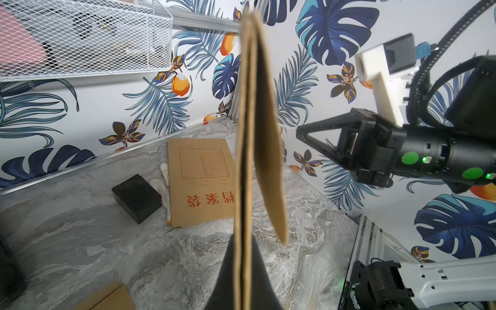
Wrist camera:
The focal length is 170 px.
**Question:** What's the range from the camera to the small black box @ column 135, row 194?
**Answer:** Around 44.5 centimetres.

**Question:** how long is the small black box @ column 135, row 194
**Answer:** Around 10.8 centimetres.

